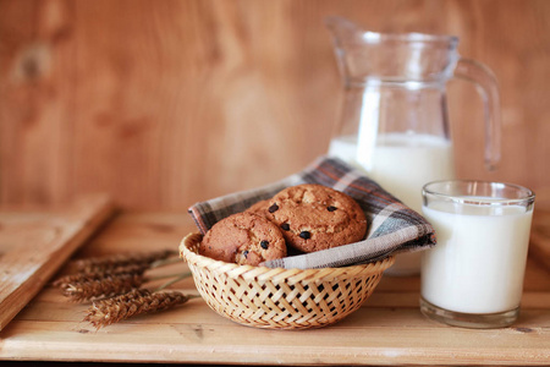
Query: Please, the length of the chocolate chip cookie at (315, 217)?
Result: Around 7.3 cm
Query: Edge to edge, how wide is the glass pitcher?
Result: Around 12.8 cm
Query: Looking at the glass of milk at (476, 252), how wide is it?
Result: Around 6.7 cm
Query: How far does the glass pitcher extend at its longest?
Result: Around 18.9 cm
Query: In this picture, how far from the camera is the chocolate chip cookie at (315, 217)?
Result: Around 58.4 cm
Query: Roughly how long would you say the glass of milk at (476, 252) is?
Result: Around 9.7 cm
